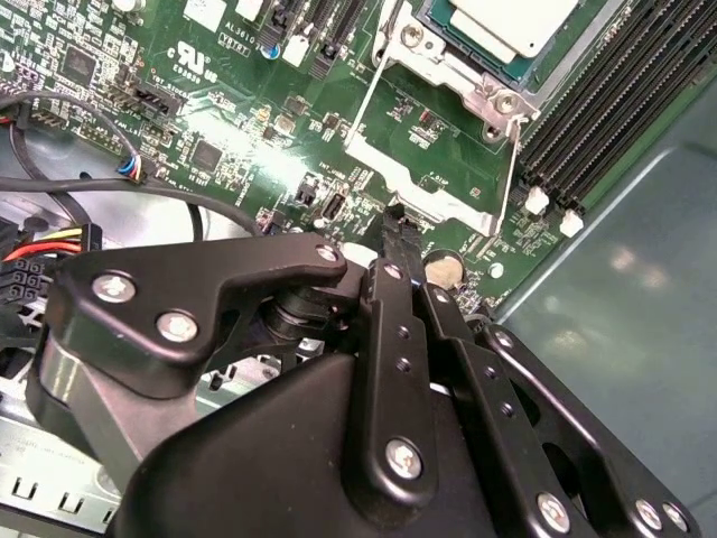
How far does the camera sit from the cpu cover at (x=450, y=64)?
A: 0.27 m
B: 0.68 m
C: 0.17 m
D: 0.43 m
C
Range to the spot at (x=397, y=213)?
A: 0.49 m
B: 0.80 m
C: 0.30 m
D: 0.18 m
D
For this image, determine the depth of the spot at (x=20, y=296).
A: 0.13 m
B: 0.06 m
A
What's the depth to the spot at (x=126, y=206)?
A: 0.11 m
B: 0.22 m
B
Let me know whether the spot at (x=394, y=405) is farther from the camera than 0.1 m.
A: Yes
B: No
B
